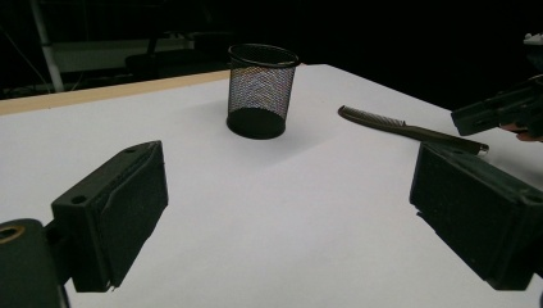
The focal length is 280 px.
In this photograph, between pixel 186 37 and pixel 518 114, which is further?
pixel 186 37

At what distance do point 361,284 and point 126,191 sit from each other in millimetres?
194

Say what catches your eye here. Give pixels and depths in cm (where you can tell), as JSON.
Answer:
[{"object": "mesh cup", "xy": [261, 90]}, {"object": "comb", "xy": [411, 128], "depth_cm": 42.4}]

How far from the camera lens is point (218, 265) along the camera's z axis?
0.204 meters

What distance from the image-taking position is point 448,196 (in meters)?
0.084

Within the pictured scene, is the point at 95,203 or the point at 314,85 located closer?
the point at 95,203

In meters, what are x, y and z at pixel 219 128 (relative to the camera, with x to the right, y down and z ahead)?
(-0.067, -0.032, 0.370)

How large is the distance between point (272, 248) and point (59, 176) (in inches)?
8.20

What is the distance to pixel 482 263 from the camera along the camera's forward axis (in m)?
0.074

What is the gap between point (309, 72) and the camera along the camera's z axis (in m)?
0.643

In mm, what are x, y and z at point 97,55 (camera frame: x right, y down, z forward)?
(-921, -521, 1472)

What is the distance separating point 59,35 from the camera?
139.8 cm

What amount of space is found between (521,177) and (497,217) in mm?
410

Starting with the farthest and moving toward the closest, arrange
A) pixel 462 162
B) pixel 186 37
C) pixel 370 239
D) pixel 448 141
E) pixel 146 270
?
pixel 186 37 → pixel 448 141 → pixel 370 239 → pixel 146 270 → pixel 462 162

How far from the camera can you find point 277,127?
36.4cm

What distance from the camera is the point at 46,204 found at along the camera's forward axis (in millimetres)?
228

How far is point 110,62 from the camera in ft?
5.027

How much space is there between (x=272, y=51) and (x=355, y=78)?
34.4 cm
